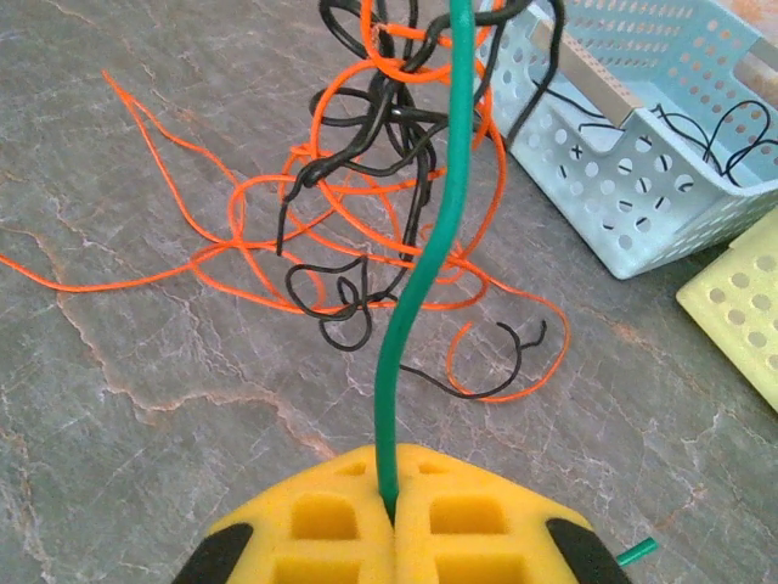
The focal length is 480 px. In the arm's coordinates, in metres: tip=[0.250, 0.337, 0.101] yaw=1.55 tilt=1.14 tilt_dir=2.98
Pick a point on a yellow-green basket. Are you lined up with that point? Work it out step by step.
Yellow-green basket: at (731, 298)
Where the gripper would land if it went straight down: (318, 543)
Gap right in the image ≈ 0.209 m
Gap up in the image ≈ 0.124 m
Image right, in the arm's axes = (cos(yaw), sin(yaw)) = (cos(1.55), sin(1.55)) = (0.021, 1.000)
Image up, in the arm's axes = (-sin(yaw), cos(yaw)) = (-1.000, 0.021)
Move = gap right × image right + gap up × image up = 0.209 × (0.021, 1.000) + 0.124 × (-1.000, 0.021) = (-0.120, 0.212) m
Goal = tip + move = (0.250, 0.337) + (-0.120, 0.212) = (0.130, 0.549) m
Length of the move = √((-0.120)² + 0.212²) = 0.244 m
Lined up (within 0.02 m)? 0.244 ≥ 0.02, so no
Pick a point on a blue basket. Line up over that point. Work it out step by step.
Blue basket: at (636, 189)
Where the gripper would land if it went straight down: (318, 543)
Gap right in the image ≈ 0.147 m
Gap up in the image ≈ 0.169 m
Image right, in the arm's axes = (cos(yaw), sin(yaw)) = (cos(1.55), sin(1.55)) = (0.021, 1.000)
Image up, in the arm's axes = (-sin(yaw), cos(yaw)) = (-1.000, 0.021)
Move = gap right × image right + gap up × image up = 0.147 × (0.021, 1.000) + 0.169 × (-1.000, 0.021) = (-0.166, 0.151) m
Goal = tip + move = (0.250, 0.337) + (-0.166, 0.151) = (0.084, 0.488) m
Length of the move = √((-0.166)² + 0.151²) = 0.224 m
Lined up before the move (within 0.02 m)? 0.224 ≥ 0.02, so no
